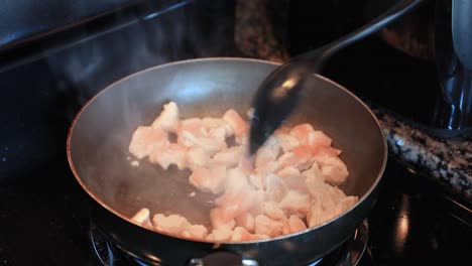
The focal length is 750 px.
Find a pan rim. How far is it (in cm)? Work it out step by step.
Location: (199, 60)
Opposite edges: (69, 136), (386, 157)
Size in the image = √((386 - 69)² + (157 - 136)²) = 318 px
Physical size ≈ 28.7 cm
Distance = focal length · physical size / size in the image = 750 · 28.7 / 318 = 67.7 cm
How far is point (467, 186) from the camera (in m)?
0.60
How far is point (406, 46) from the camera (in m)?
0.62
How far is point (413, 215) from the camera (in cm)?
59.6
